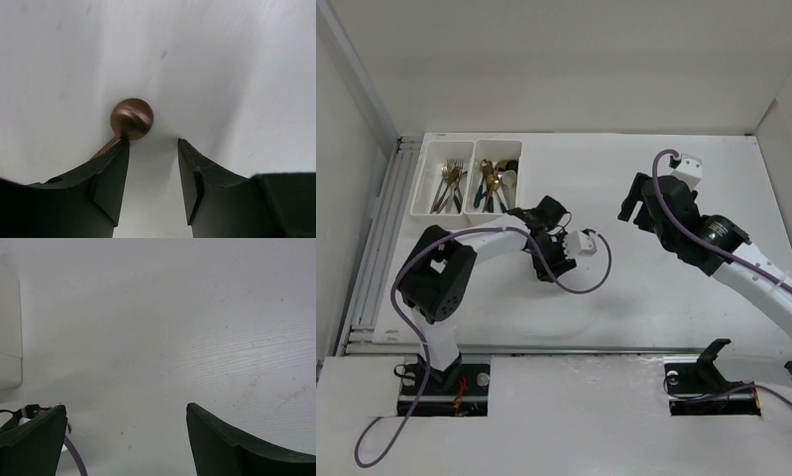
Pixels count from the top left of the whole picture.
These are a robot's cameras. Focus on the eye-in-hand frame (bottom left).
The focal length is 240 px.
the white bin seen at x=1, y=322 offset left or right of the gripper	24 centimetres to the left.
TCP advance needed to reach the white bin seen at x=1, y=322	28 centimetres.
